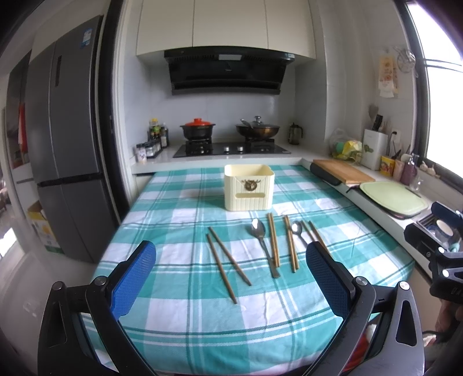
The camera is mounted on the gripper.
Operator: How much is the width of the cream utensil holder?
Robot: It's about 15.8 cm across.
Operator: Please compute the straight-line distance between the cream utensil holder @ (248, 183) and the small spoon @ (296, 227).
Robot: About 20.1 cm, straight-line.
Operator: How far from the camera would you say the small spoon @ (296, 227) is?
Robot: 48.1 cm.
Operator: Which has the larger distance to the camera, the large spoon @ (257, 229) or the cream utensil holder?
Robot: The cream utensil holder is further away.
Operator: Measure the large spoon @ (257, 229) to the wok @ (257, 131), straight line.
Robot: 81.4 cm or so.
